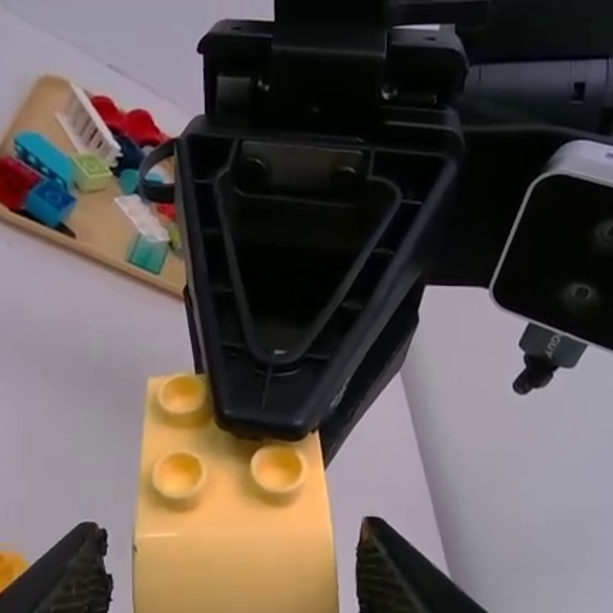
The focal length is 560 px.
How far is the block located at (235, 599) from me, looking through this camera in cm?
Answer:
8.5 centimeters
